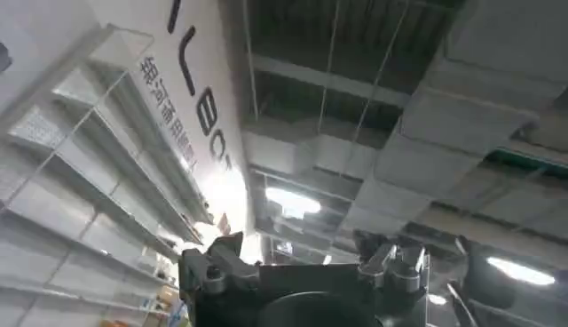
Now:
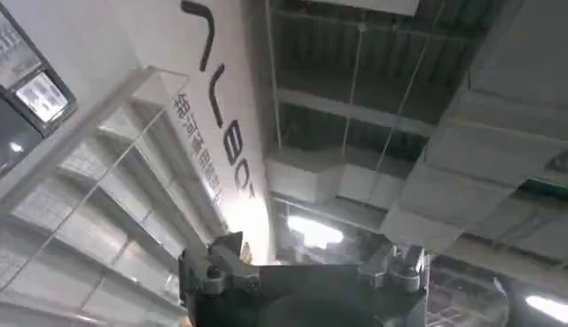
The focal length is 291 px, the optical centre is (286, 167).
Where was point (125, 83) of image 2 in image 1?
[81, 43]
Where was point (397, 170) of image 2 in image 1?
[372, 141]
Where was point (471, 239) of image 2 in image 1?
[439, 207]
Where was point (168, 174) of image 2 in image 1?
[136, 144]
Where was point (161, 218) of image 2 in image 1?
[130, 189]
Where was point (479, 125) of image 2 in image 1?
[453, 96]
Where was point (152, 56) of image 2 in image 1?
[111, 14]
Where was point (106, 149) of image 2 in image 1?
[62, 115]
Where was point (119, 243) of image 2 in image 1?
[86, 216]
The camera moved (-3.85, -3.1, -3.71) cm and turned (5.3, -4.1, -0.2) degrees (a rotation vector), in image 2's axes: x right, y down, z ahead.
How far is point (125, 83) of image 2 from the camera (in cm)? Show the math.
In image 1: (81, 43)
Lens distortion: small
Without the rotation = (81, 43) rotated by (-5.3, 4.1, 0.2) degrees = (117, 78)
Parallax in x = 117 - 125 = -8 px, too small to triangulate
Depth by eye ≈ 189.8 cm
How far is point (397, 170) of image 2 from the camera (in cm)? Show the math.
In image 1: (372, 141)
Lens distortion: small
Without the rotation = (372, 141) rotated by (-5.3, 4.1, 0.2) degrees = (395, 168)
Parallax in x = 395 - 397 = -2 px, too small to triangulate
Depth by eye ≈ 425.7 cm
